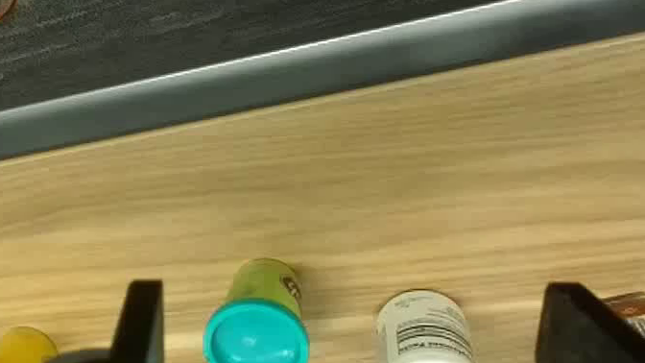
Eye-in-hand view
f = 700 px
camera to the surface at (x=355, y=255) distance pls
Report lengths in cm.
36.7

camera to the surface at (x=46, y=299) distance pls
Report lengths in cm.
38.6

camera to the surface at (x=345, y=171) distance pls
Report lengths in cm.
34.9

